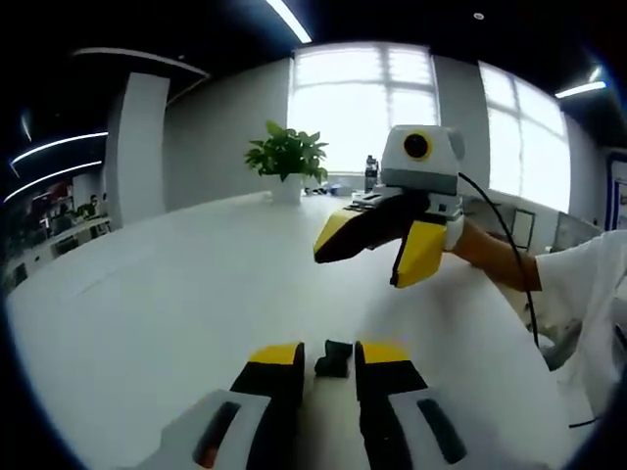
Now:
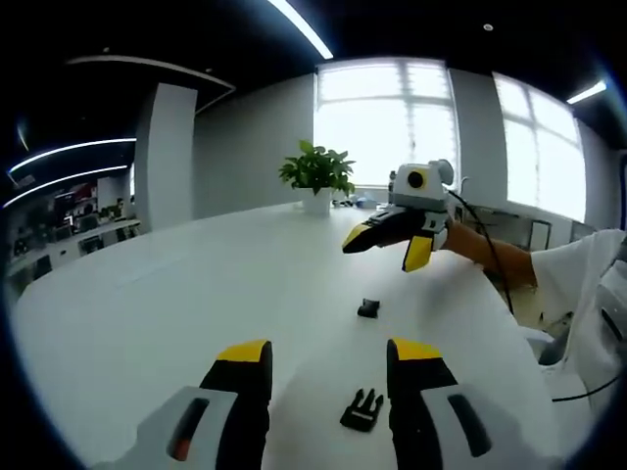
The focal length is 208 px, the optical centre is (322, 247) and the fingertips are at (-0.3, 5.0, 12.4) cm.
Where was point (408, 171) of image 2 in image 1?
[404, 135]
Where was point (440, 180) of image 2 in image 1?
[451, 148]
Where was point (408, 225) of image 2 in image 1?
[405, 212]
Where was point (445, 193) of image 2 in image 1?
[456, 169]
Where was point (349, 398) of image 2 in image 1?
out of view
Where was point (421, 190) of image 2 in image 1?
[425, 161]
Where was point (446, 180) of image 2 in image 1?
[457, 151]
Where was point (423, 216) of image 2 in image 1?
[427, 199]
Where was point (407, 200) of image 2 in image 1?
[403, 176]
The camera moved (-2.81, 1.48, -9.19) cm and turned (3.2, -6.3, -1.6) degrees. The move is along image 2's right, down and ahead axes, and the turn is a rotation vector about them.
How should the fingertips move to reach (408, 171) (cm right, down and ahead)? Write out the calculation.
In image 1: (404, 135)
Lens distortion: too large to triangulate
Depth by eye ≈ 25.4 cm
Right of the camera ≈ 11.6 cm
Down from the camera ≈ -10.3 cm
From the fingertips = (right, down, depth) - fingertips = (11.6, -10.3, 25.4) - (-0.3, 5.0, 12.4) = (11.9, -15.3, 13.0) cm
Between the fingers? no
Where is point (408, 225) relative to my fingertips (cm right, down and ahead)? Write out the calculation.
In image 1: (405, 212)
Lens distortion: too large to triangulate
Depth by eye ≈ 27.1 cm
Right of the camera ≈ 11.8 cm
Down from the camera ≈ -3.0 cm
From the fingertips = (right, down, depth) - fingertips = (11.8, -3.0, 27.1) - (-0.3, 5.0, 12.4) = (12.1, -8.0, 14.7) cm
Between the fingers? no
